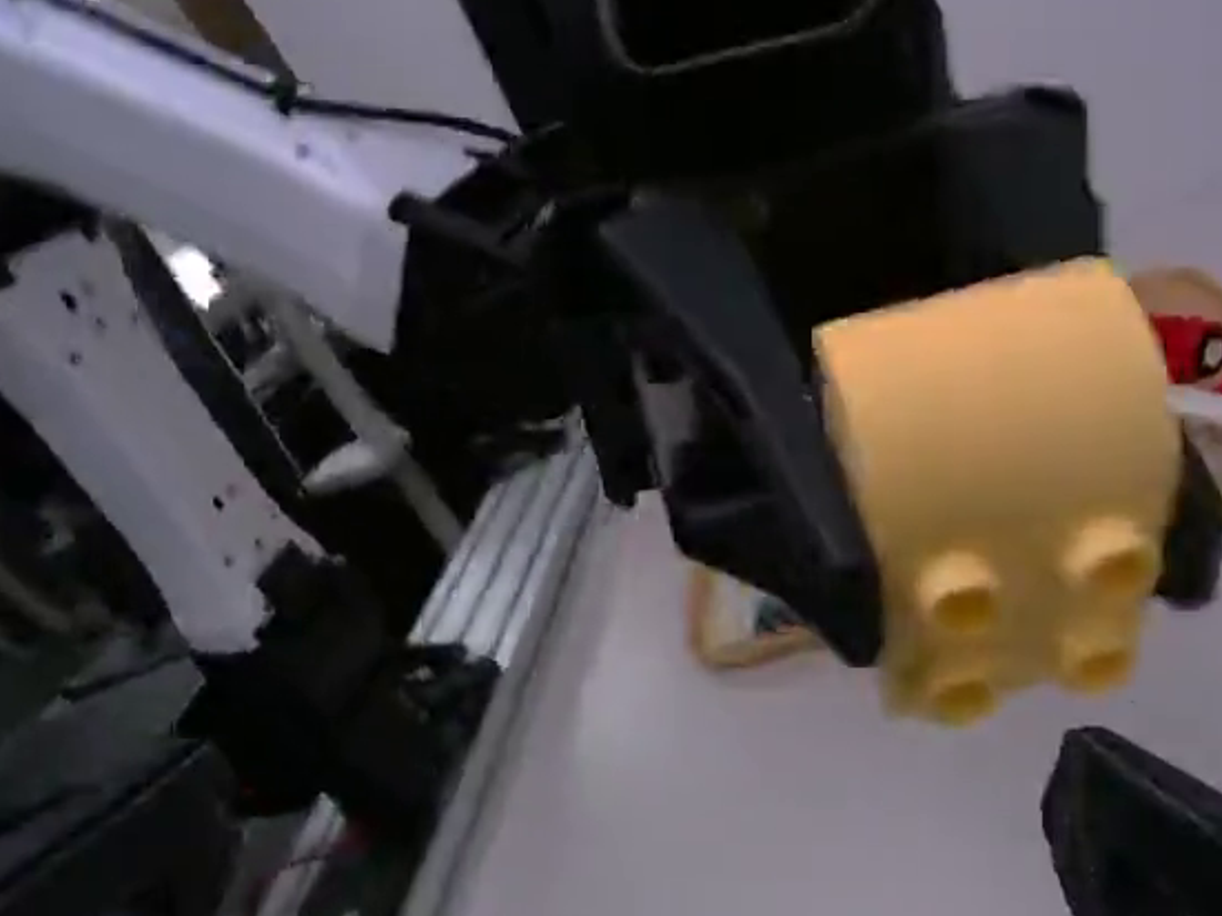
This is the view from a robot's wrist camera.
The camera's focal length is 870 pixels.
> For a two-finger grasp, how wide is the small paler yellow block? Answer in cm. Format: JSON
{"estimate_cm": 3.2}
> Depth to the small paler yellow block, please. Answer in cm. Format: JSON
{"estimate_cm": 8.7}
